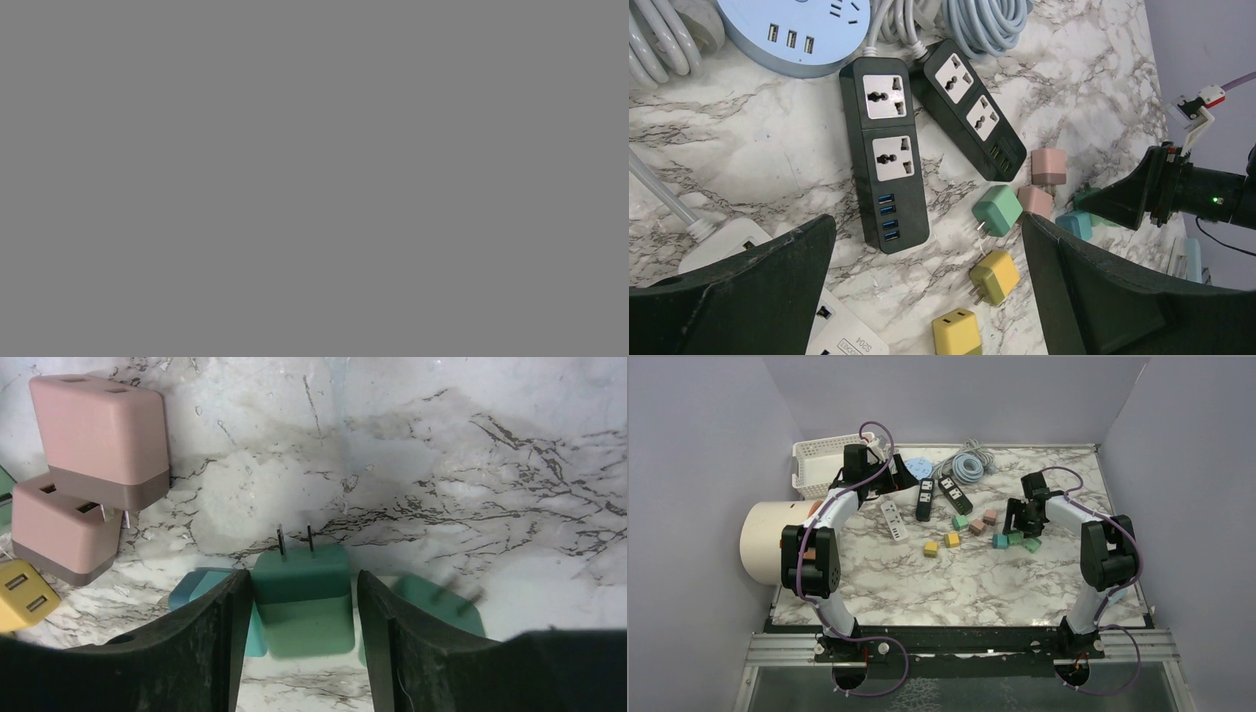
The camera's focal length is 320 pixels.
> Distance between end-effector fingertips and the green plug at (301, 580)? A rough figure will do.
13 millimetres
